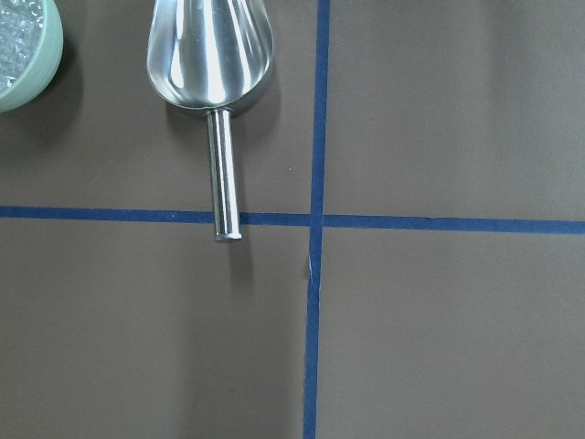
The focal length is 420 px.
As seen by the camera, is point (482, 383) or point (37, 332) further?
point (37, 332)

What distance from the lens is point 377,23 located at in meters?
0.347

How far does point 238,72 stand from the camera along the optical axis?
0.329m

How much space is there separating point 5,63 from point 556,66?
0.435 metres

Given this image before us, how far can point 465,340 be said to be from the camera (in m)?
0.326

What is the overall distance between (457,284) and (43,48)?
362mm

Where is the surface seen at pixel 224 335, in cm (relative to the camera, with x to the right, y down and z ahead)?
(-5.6, 9.5, 34.3)

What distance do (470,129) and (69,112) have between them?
0.336 meters

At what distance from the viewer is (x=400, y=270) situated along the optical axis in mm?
333

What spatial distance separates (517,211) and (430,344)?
124mm

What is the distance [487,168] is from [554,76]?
0.090 metres

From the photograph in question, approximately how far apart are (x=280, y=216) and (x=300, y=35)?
0.152 metres

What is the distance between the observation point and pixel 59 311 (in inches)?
14.01

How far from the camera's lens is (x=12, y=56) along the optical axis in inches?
13.12

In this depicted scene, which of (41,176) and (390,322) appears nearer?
(390,322)

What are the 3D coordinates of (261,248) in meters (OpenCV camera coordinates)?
(-0.026, 0.025, 0.344)

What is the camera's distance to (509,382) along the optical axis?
32.1cm

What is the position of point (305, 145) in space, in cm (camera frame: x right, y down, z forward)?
(1.0, -5.9, 34.6)

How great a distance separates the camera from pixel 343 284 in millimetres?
337

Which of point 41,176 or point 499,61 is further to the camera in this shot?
point 41,176

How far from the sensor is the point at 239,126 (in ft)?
1.154
